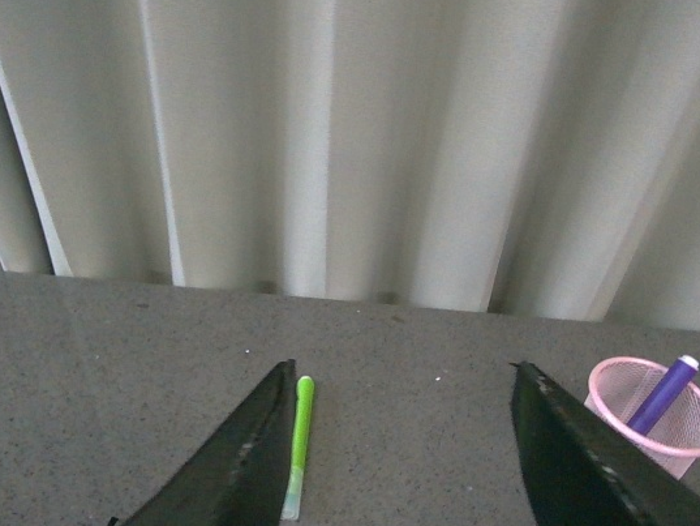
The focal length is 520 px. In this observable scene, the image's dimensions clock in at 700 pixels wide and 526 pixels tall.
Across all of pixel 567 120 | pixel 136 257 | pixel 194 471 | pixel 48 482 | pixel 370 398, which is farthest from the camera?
pixel 136 257

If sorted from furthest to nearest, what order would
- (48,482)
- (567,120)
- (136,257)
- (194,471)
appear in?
1. (136,257)
2. (567,120)
3. (48,482)
4. (194,471)

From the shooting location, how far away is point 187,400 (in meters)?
0.460

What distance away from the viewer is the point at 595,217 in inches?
21.34

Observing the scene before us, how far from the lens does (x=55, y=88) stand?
0.478 m

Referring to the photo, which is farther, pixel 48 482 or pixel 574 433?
pixel 48 482

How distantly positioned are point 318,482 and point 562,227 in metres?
0.378

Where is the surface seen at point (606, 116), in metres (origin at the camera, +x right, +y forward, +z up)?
(0.249, 0.502, 0.141)

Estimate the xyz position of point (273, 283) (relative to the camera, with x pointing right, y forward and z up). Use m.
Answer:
(-0.094, 0.636, -0.026)

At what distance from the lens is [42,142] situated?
1.621 ft

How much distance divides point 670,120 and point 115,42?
515mm

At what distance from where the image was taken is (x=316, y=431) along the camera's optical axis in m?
0.441

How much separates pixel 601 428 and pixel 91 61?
0.537 m

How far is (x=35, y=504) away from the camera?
36.6cm

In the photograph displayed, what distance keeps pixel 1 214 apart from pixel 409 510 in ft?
1.672

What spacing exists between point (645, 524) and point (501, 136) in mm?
467

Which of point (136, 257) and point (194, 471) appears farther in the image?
point (136, 257)

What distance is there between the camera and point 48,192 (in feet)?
1.718

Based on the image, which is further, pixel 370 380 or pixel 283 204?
pixel 283 204

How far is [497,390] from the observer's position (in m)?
0.501

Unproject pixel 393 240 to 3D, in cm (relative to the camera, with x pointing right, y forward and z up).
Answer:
(4.8, 58.3, 2.5)

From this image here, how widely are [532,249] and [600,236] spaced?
8.2 centimetres

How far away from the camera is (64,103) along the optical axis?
1.604ft
